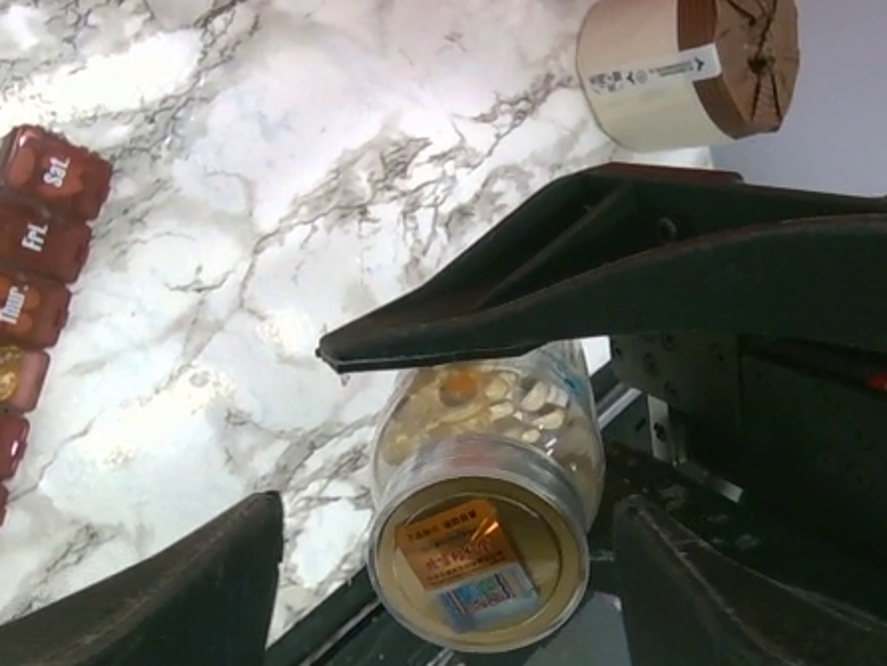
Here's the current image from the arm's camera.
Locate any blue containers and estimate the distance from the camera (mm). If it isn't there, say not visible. not visible
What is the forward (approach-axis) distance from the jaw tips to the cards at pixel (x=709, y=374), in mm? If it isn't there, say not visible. not visible
